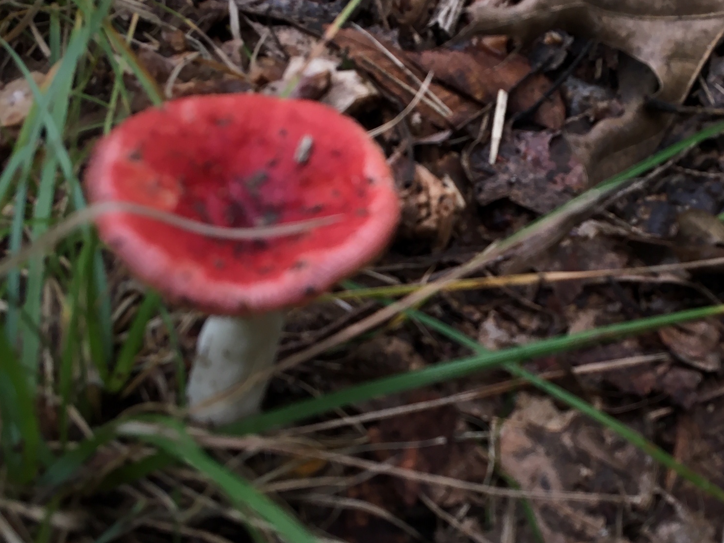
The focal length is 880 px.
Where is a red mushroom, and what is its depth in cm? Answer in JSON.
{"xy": [243, 192], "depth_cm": 17.0}
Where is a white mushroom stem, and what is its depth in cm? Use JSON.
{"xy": [231, 366], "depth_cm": 18.4}
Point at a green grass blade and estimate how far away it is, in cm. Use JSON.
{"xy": [471, 368], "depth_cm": 16.3}
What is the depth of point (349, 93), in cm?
24.2
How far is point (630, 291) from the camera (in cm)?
22.9
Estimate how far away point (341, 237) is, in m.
0.157
